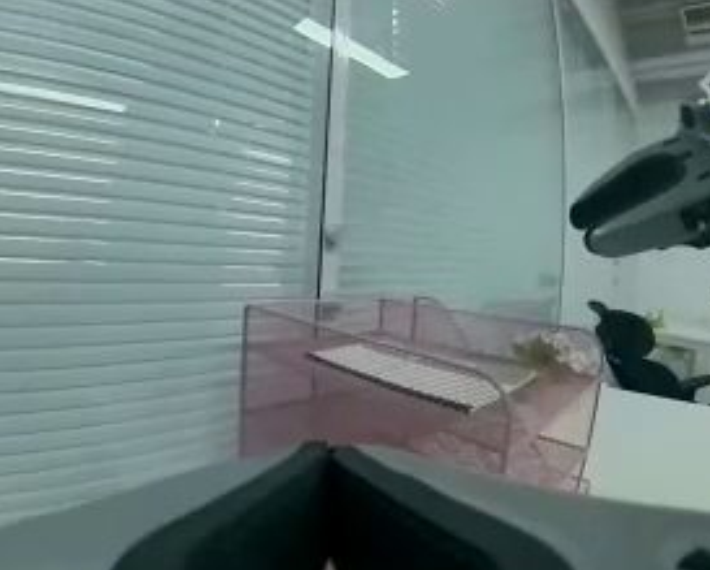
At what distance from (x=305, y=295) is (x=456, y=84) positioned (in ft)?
1.919

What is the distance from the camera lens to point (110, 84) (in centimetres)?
33.9

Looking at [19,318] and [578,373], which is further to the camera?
[578,373]

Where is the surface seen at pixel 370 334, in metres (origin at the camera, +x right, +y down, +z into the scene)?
(0.024, 0.075, 0.591)

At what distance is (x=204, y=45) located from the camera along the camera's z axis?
40.3 centimetres

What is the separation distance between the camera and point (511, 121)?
3.224 ft

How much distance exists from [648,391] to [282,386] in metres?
1.341

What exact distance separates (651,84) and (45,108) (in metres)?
4.410

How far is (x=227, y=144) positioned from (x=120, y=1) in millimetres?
209

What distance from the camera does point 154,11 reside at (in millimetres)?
356

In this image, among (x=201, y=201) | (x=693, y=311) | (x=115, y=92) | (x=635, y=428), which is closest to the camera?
(x=115, y=92)

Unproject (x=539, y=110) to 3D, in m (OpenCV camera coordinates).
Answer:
(0.602, -0.555, 1.139)

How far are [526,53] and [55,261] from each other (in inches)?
51.88

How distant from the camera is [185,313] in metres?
0.428

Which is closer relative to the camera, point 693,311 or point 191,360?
point 191,360

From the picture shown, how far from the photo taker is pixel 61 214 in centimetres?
32.4

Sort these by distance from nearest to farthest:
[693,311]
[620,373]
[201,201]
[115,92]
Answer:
[115,92] → [201,201] → [620,373] → [693,311]

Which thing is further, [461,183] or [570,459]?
[461,183]

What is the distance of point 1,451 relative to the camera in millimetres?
292

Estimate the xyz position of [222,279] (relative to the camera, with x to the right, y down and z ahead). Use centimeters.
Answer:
(-16.0, -0.5, 45.7)

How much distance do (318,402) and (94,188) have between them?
1.011 ft

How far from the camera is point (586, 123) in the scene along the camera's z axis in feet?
5.236

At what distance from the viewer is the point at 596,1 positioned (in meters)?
1.884
